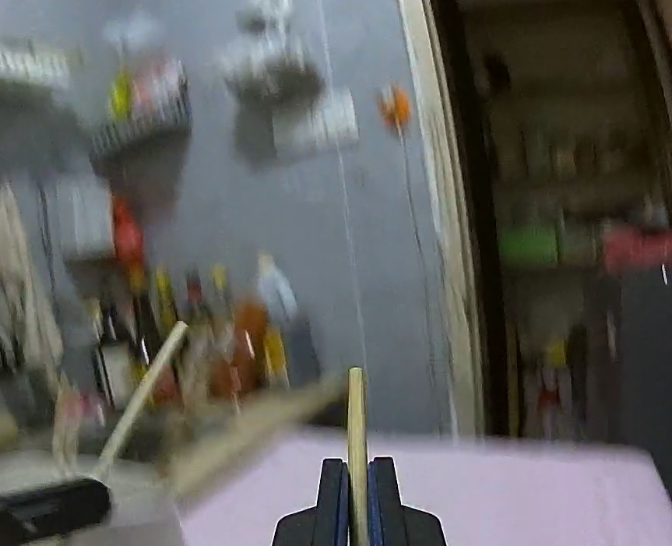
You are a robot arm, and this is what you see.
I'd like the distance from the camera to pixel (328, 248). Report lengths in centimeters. 92.3
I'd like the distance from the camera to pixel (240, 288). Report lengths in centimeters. 100.8
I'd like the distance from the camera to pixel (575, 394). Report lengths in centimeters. 163.6
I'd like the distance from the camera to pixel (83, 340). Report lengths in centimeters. 95.6
